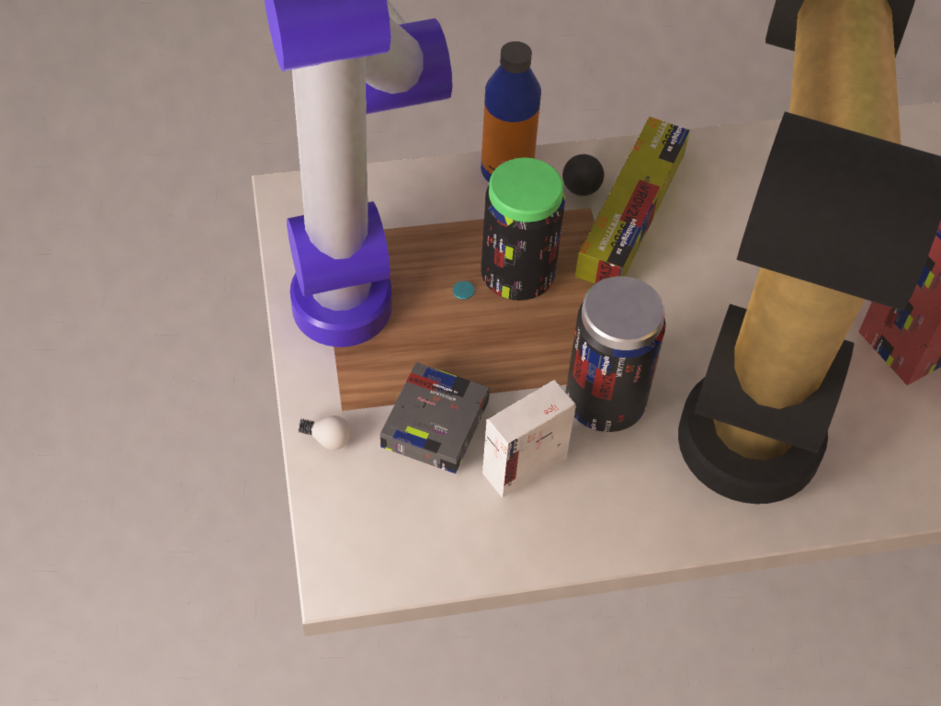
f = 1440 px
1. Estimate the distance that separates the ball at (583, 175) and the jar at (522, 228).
0.17 m
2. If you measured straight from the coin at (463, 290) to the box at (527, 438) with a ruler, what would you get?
0.24 m
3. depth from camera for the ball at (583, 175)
1.46 m
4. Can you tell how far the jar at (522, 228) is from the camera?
1.31 m
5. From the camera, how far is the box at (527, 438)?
1.22 m
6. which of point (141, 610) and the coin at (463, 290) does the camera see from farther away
Point (141, 610)
